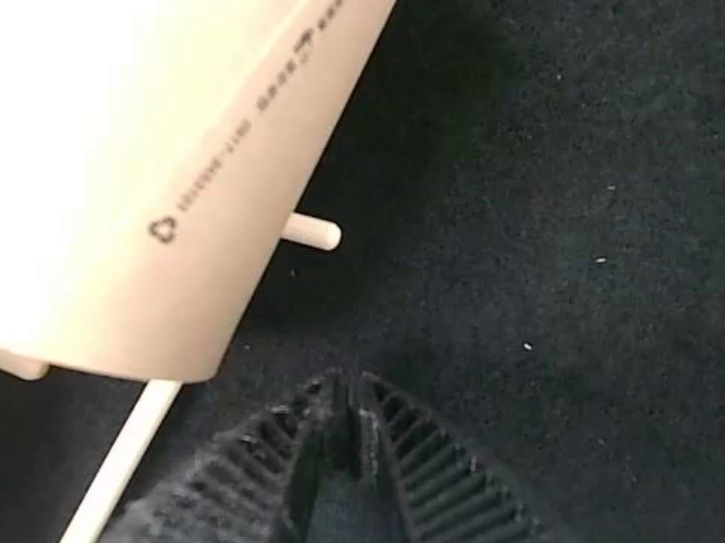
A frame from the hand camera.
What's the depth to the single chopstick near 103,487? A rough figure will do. roughly 0.14m
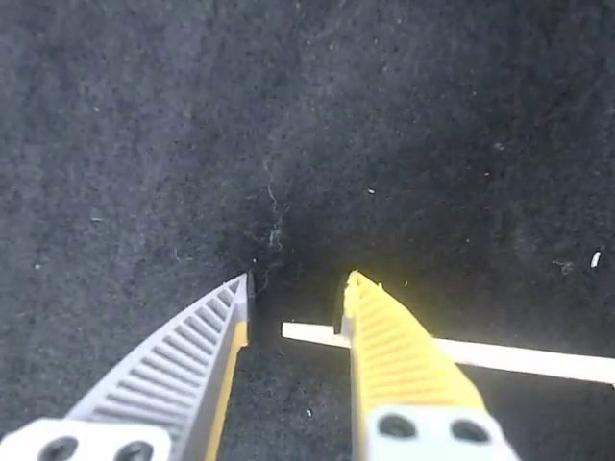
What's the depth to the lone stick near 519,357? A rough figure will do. roughly 0.11m
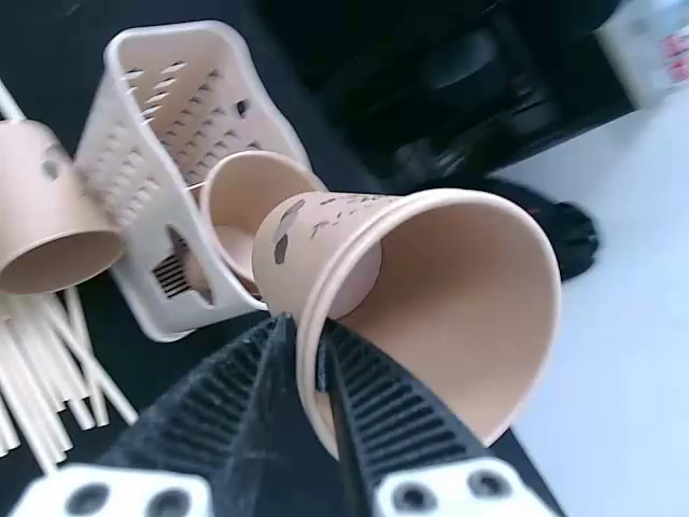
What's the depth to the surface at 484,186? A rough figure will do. roughly 1.42m
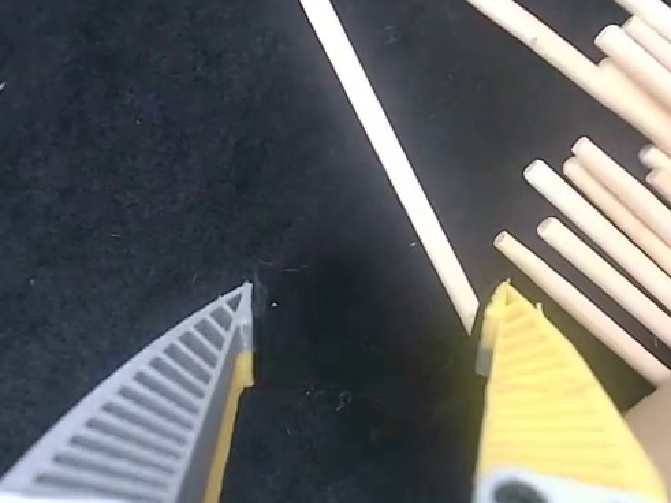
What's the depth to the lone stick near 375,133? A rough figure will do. roughly 0.14m
